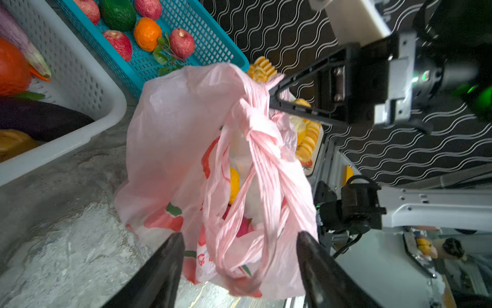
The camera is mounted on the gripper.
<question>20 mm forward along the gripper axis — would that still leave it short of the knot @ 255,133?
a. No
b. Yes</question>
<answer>b. Yes</answer>
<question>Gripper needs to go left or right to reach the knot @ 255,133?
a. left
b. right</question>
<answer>b. right</answer>
